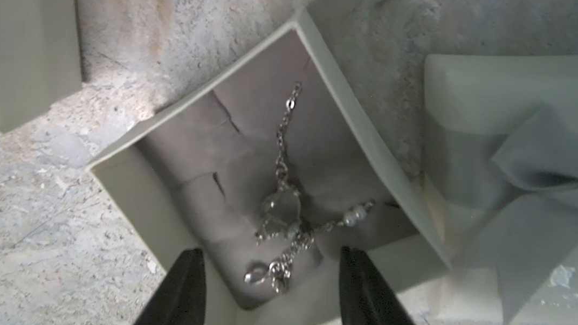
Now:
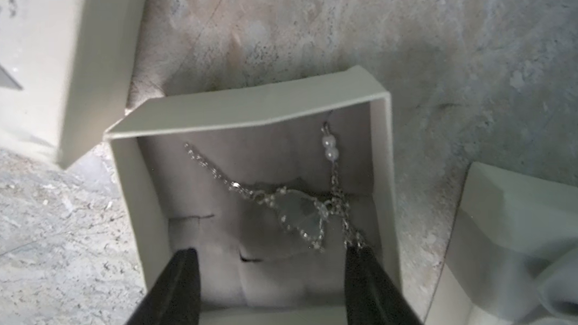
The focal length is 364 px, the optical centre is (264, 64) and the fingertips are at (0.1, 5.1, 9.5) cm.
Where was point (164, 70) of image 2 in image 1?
[107, 38]
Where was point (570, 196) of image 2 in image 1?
[535, 65]
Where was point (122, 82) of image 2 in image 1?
[69, 56]
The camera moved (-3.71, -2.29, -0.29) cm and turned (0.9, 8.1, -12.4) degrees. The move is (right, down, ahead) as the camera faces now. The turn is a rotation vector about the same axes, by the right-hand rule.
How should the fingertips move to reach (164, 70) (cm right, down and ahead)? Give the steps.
Same point in image 1: (107, 38)
Lens distortion: small
Without the rotation = (107, 38) rotated by (-0.9, -8.1, 12.4) degrees = (52, 1)
Parallax in x = 52 - 164 = -112 px
Pixels from centre = 52 - 264 = -212 px
Depth = (focal length · move right - pixels from centre · move ahead) / parallax = (364 · (-3.71) - (-212) · (-0.29)) / (-112) = (-1350.44 - 61.48) / (-112) = -1411.92 / (-112) = 12.6 cm
Right of the camera = (x - centre x) · depth / focal length = (164 - 264) · 12.6 / 364 = -3.5 cm
Down from the camera = (y - centre y) · depth / focal length = (70 - 64) · 12.6 / 364 = 0.2 cm
From the fingertips = (right, down, depth) - fingertips = (-3.5, 0.2, 12.6) - (0.1, 5.1, 9.5) = (-3.6, -4.9, 3.1) cm
Would closing now pinch that exact spot? no
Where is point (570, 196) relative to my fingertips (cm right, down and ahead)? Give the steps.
Same point in image 1: (535, 65)
Lens distortion: small
Without the rotation = (535, 65) rotated by (-0.9, -8.1, 12.4) degrees = (456, 118)
Parallax in x = 456 - 570 = -114 px
Pixels from centre = 456 - 264 = 192 px
Depth = (focal length · move right - pixels from centre · move ahead) / parallax = (364 · (-3.71) - 192 · (-0.29)) / (-114) = (-1350.44 - (-55.68)) / (-114) = -1294.76 / (-114) = 11.4 cm
Right of the camera ≈ 9.6 cm
Down from the camera ≈ 3.9 cm
From the fingertips = (right, down, depth) - fingertips = (9.6, 3.9, 11.4) - (0.1, 5.1, 9.5) = (9.5, -1.2, 1.9) cm
Would closing now pinch that exact spot? no
